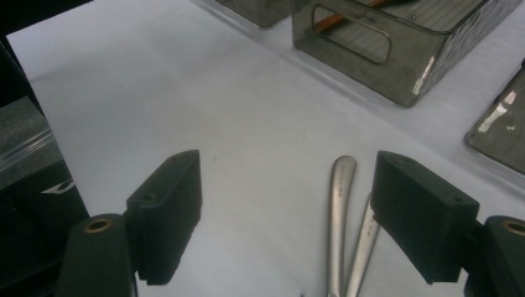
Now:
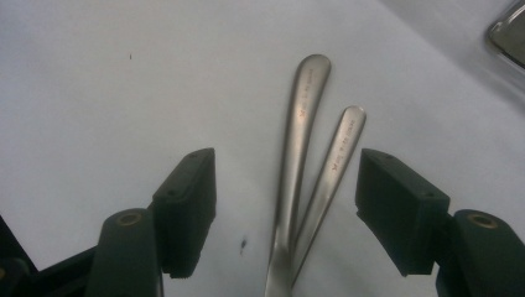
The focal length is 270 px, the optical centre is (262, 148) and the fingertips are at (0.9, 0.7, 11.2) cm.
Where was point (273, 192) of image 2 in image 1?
[322, 253]
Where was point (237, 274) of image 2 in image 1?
out of view
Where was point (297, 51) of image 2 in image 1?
[331, 154]
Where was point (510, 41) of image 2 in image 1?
[483, 144]
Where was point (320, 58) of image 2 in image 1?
[348, 158]
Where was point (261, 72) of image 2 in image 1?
[307, 167]
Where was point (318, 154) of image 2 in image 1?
[355, 224]
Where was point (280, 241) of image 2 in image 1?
[332, 291]
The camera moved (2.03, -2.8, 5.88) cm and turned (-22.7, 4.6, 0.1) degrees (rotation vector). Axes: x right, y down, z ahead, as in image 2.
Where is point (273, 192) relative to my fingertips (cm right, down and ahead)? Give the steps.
Same point in image 1: (322, 253)
Lens distortion: small
Corrected for the turn = (322, 253) rotated by (22.7, -4.6, -0.1) degrees = (296, 140)
Parallax in y = 140 - 192 = -52 px
Pixels from centre = 140 - 148 = -8 px
Depth = (focal length * move down - pixels from centre * move ahead) / parallax = (270 * (-2.8) - (-8) * 5.88) / (-52) = (-756 - (-47.04)) / (-52) = -708.96 / (-52) = 13.6 cm
Right of the camera = (x - centre x) * depth / focal length = (273 - 262) * 13.6 / 270 = 0.6 cm
Down from the camera = (y - centre y) * depth / focal length = (192 - 148) * 13.6 / 270 = 2.2 cm
From the fingertips = (right, down, depth) - fingertips = (0.6, 2.2, 13.6) - (0.9, 0.7, 11.2) = (-0.3, 1.5, 2.4) cm
Between the fingers? no
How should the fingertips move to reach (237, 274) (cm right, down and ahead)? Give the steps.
Same point in image 1: out of view, so can't triangulate
Estimated depth ≈ 13.6 cm
Right of the camera = (x - centre x) * depth / focal length = (237 - 262) * 13.6 / 270 = -1.3 cm
Down from the camera = (y - centre y) * depth / focal length = (274 - 148) * 13.6 / 270 = 6.3 cm
From the fingertips = (right, down, depth) - fingertips = (-1.3, 6.3, 13.6) - (0.9, 0.7, 11.2) = (-2.2, 5.6, 2.4) cm
Between the fingers? no
